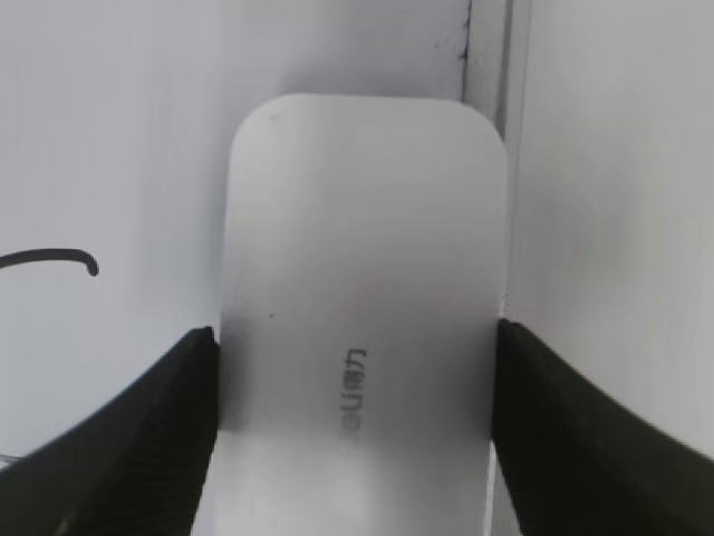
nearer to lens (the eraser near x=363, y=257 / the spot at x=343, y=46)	eraser near x=363, y=257
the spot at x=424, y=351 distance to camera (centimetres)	11.0
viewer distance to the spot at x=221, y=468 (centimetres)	10.9
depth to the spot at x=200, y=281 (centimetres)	17.0
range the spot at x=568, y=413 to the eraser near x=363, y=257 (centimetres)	4.7
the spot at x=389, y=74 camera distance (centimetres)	16.7
